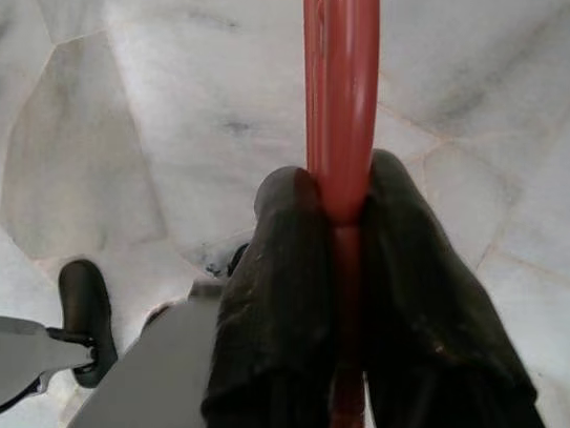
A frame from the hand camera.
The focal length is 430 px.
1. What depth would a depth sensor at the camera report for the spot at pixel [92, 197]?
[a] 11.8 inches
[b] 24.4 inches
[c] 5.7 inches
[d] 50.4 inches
b
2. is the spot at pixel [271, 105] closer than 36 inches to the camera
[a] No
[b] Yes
b
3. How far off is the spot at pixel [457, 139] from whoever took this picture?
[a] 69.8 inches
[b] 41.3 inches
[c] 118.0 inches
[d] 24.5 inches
d
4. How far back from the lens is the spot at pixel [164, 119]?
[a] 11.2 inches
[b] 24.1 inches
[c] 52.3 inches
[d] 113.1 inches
b
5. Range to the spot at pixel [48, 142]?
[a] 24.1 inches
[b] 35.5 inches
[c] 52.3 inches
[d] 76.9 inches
a
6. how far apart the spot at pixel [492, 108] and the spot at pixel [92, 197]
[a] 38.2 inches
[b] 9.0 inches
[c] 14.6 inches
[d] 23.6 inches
d
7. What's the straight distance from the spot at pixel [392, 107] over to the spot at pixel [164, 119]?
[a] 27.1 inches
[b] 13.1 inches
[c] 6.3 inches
b
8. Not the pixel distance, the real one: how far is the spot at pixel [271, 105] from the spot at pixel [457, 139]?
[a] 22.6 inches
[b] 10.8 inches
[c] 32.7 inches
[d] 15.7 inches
b
